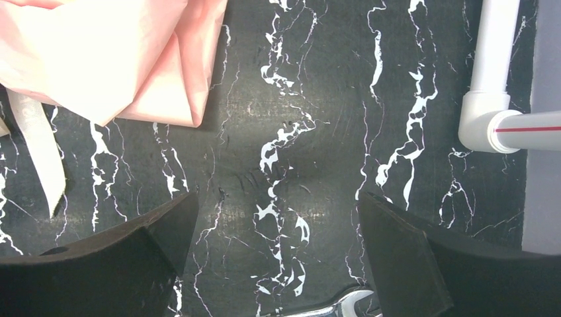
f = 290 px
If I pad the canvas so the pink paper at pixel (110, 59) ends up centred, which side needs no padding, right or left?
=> right
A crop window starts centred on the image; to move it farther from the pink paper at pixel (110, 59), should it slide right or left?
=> right
